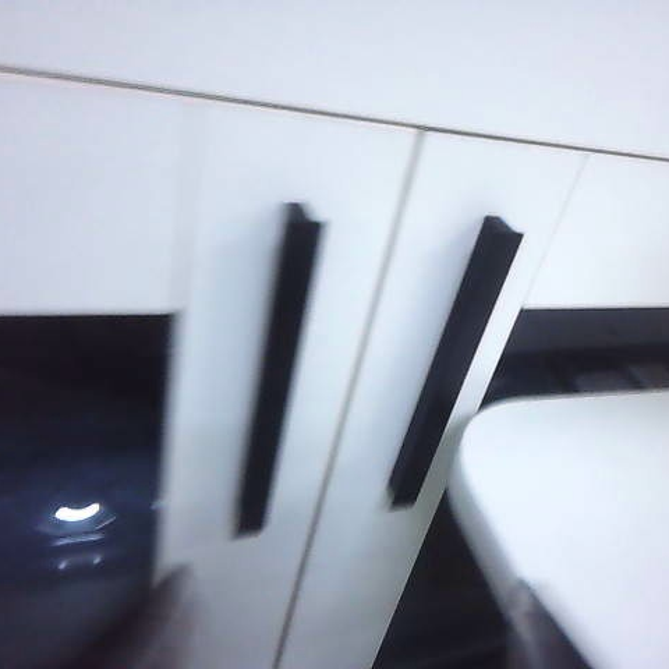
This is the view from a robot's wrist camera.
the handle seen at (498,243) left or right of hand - right
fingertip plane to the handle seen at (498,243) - 14.8 cm
